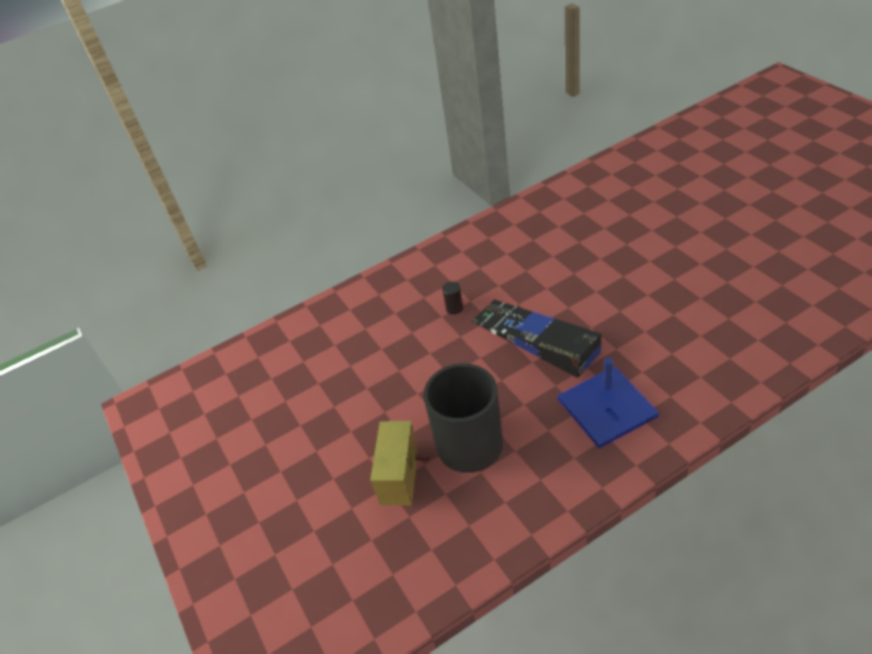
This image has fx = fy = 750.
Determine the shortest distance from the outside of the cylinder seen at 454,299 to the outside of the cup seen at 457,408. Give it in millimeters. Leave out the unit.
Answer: 176
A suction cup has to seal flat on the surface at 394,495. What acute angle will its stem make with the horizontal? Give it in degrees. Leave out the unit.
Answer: 0
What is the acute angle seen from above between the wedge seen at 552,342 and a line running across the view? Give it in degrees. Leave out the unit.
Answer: 42
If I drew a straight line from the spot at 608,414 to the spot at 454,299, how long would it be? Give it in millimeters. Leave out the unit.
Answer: 263
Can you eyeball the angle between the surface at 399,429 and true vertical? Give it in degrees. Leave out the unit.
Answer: 90
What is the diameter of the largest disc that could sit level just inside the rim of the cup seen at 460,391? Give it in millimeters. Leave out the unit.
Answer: 72
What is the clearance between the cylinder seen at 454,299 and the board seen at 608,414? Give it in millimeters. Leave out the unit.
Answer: 199
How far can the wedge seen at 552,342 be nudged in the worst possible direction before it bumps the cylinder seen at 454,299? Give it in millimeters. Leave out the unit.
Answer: 22
